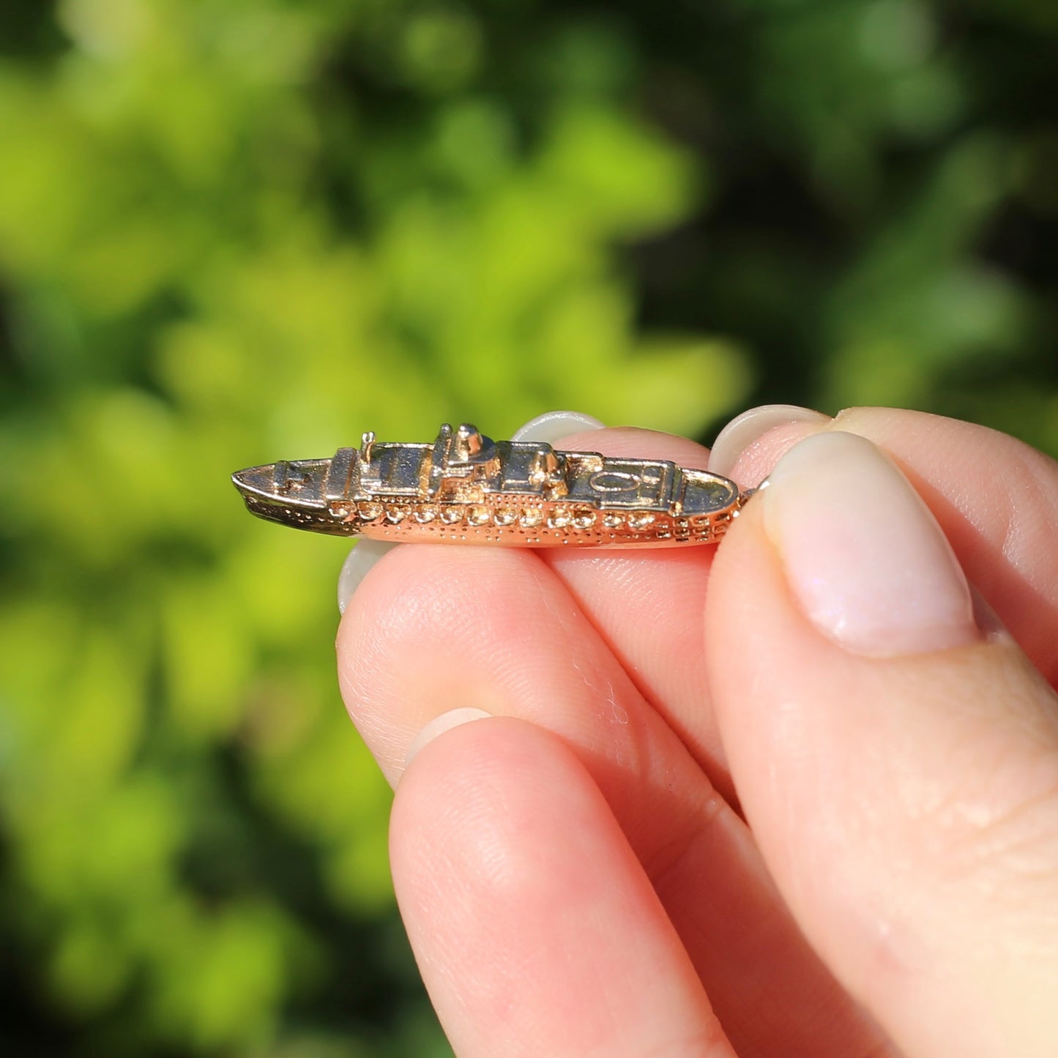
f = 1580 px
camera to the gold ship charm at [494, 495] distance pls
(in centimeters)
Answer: 9.9
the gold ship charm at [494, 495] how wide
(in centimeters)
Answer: 0.6
